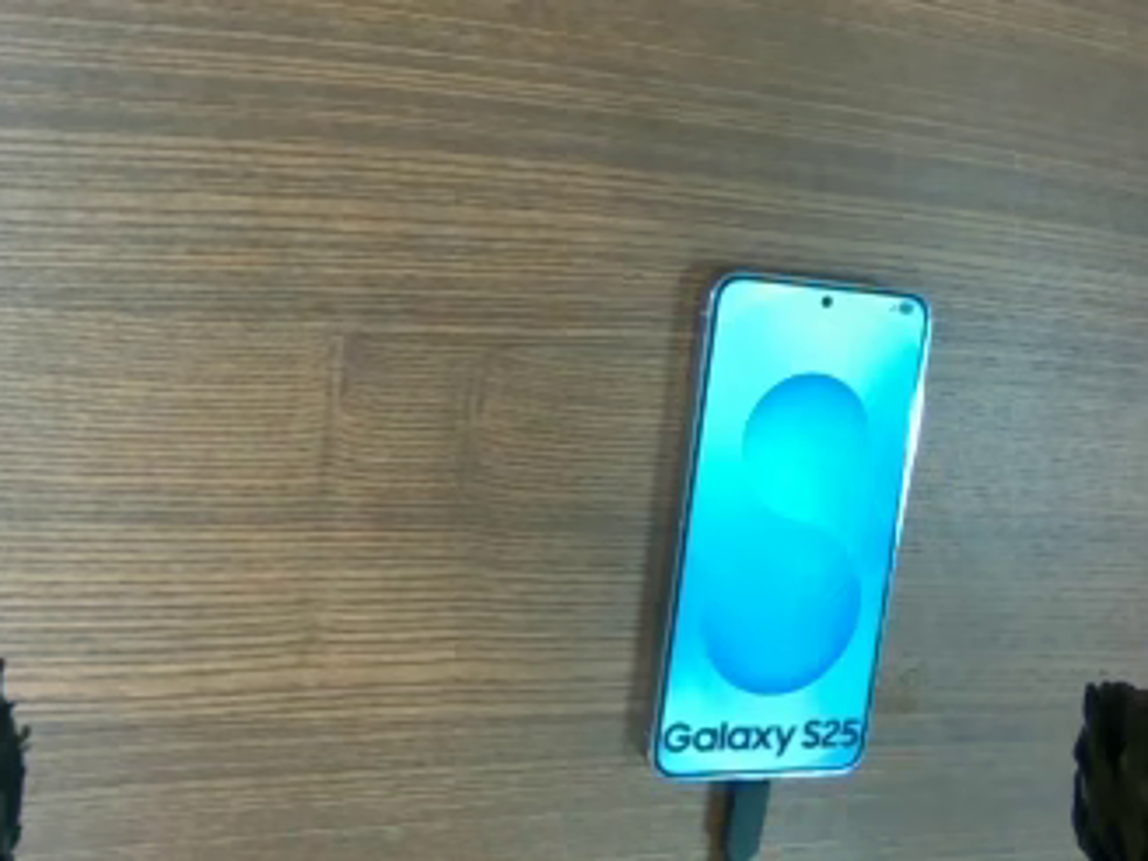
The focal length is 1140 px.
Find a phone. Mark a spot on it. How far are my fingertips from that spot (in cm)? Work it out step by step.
Where the fingertips would meet: at (557, 741), depth ≈ 9.5 cm
Phone: at (813, 358), depth ≈ 32.1 cm
Forward = object depth − fingertip depth = 32.1 − 9.5 = 22.6 cm
Right of the fingertips ≈ 7.0 cm
Down from the fingertips ≈ -2.8 cm
Total distance = √(forward² + right² + down²) = √(22.6² + 7.0² + (-2.8)²) = 23.8 cm
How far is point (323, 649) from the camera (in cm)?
29.7
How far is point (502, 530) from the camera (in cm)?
30.8
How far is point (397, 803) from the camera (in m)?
0.308
